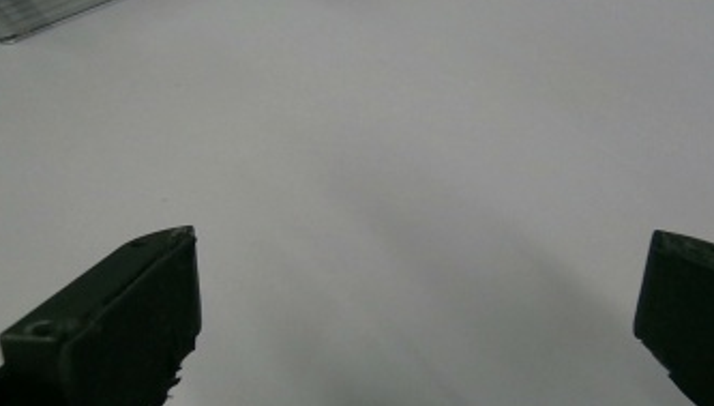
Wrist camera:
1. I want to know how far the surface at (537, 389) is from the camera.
14.1 cm.
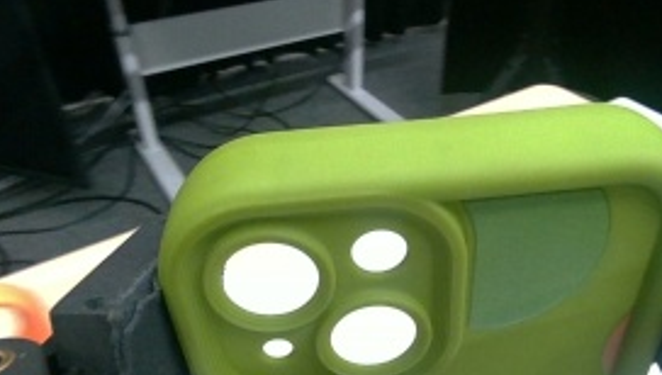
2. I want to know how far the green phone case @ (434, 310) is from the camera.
7.4 cm.
